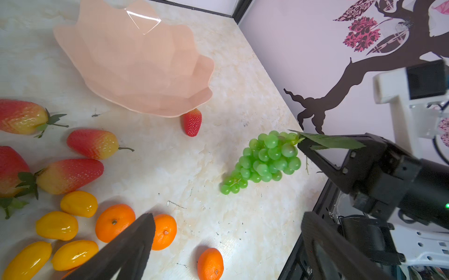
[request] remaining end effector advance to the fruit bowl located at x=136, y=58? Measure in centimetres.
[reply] Roughly 30.1 centimetres.
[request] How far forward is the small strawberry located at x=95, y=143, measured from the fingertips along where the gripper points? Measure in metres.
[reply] Estimated 0.123 metres.
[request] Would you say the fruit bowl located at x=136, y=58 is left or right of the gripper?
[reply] Left, no doubt.
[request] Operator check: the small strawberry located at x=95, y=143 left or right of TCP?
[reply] Going by the photo, left.
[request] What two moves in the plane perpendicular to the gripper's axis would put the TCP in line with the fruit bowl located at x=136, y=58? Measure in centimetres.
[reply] Shift 18.9 centimetres left and 7.2 centimetres up.
